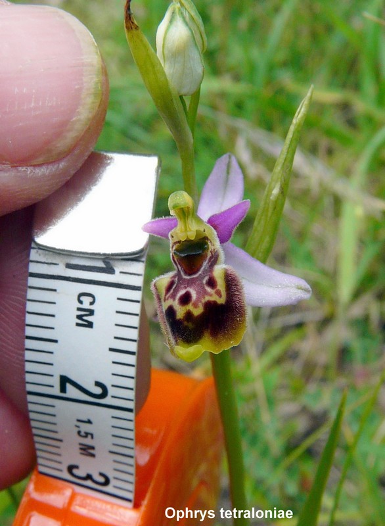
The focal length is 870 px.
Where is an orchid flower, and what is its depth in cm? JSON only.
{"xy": [213, 268], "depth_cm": 7.4}
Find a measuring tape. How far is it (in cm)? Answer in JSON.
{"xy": [88, 321], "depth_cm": 7.0}
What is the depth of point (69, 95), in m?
0.072
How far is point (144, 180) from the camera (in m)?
0.073
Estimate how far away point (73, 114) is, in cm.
7.2
